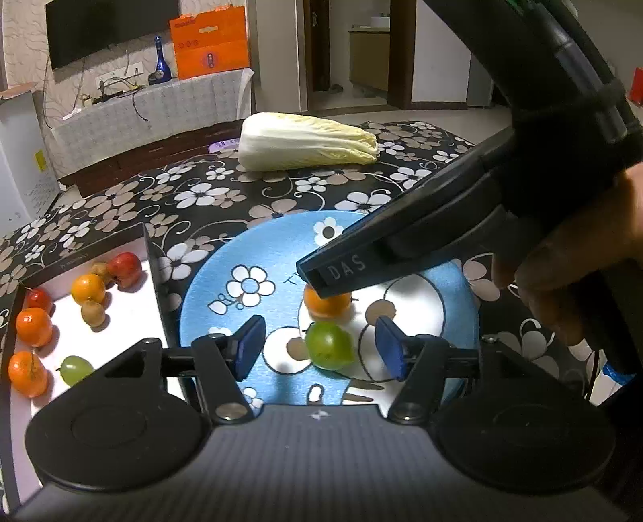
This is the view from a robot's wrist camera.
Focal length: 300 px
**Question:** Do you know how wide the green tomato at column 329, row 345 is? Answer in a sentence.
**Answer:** My estimate is 2.8 cm.

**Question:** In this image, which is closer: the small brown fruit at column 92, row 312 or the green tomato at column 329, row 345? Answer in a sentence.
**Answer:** I'd say the green tomato.

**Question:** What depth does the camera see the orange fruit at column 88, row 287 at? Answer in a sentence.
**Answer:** I'd estimate 21.2 cm.

